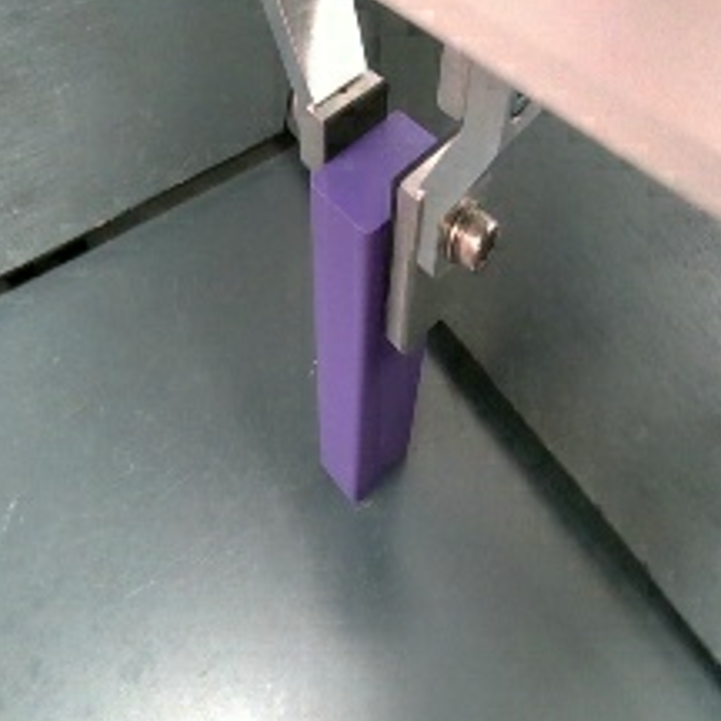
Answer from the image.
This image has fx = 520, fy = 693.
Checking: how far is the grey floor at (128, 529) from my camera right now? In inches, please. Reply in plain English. It's 7.4 in away.
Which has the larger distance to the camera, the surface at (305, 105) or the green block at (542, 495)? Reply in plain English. I don't see any green block in this image.
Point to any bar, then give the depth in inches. (362, 335), 5.7 in
